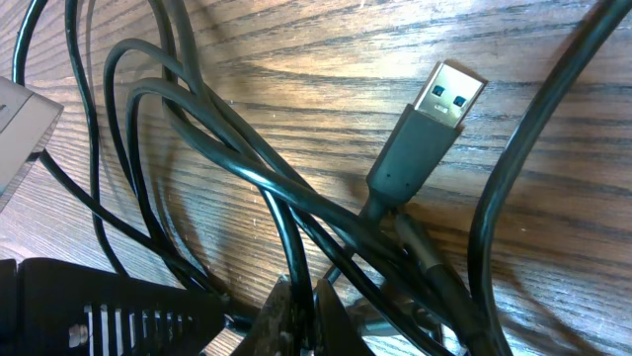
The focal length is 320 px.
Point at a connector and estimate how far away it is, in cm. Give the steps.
Pixel: (427, 130)
Edge pixels: (383, 205), (460, 72)
Size in pixels = √((460 - 383)² + (205 - 72)²) = 154 px
Physical size ≈ 4.3 cm
Distance from the camera = focal length × physical size / size in pixels = 320 × 4.3 / 154 = 8.9 cm
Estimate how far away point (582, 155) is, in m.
0.07
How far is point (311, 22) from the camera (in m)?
0.10
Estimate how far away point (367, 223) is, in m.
0.09
